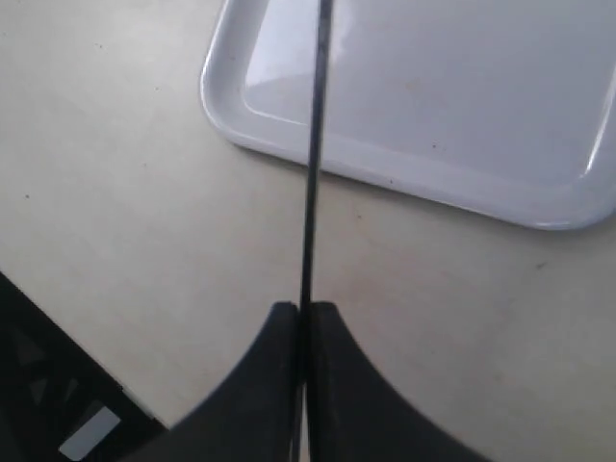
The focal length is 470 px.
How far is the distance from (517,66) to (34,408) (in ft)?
1.11

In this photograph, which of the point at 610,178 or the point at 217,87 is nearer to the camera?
the point at 610,178

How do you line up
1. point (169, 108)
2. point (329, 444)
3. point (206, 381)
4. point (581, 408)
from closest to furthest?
point (329, 444)
point (581, 408)
point (206, 381)
point (169, 108)

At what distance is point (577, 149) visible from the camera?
0.629 ft

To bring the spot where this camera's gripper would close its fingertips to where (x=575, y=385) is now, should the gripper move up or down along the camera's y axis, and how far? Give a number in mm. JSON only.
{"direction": "down", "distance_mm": 35}

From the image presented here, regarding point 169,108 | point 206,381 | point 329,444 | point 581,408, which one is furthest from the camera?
point 169,108

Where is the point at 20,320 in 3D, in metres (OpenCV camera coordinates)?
(-0.152, 0.058, 0.254)

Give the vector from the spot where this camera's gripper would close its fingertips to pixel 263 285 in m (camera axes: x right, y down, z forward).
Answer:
(-0.020, 0.002, 0.099)

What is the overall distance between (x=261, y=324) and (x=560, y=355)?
0.405 ft

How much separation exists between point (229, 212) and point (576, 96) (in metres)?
0.16

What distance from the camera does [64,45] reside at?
26.2cm

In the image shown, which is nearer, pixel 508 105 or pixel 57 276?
pixel 508 105

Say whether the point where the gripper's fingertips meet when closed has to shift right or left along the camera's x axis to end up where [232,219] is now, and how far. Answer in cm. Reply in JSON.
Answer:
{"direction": "left", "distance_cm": 3.5}

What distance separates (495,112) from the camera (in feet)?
0.66

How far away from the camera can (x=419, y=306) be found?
0.20 meters

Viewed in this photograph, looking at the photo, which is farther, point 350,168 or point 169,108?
point 169,108

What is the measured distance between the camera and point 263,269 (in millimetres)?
220

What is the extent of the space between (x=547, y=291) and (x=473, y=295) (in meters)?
0.03

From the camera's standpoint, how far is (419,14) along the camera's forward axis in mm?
214

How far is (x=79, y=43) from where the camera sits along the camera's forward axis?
0.852ft

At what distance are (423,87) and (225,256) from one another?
4.69 inches

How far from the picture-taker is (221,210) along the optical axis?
0.749 ft

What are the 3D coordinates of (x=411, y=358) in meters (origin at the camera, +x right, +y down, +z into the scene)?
(0.044, 0.062, 0.200)

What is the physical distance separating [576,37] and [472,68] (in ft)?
0.14

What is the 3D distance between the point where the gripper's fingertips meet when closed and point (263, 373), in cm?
3.8

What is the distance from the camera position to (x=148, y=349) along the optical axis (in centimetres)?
22.9

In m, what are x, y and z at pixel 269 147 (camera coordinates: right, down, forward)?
(-0.018, -0.030, 0.220)
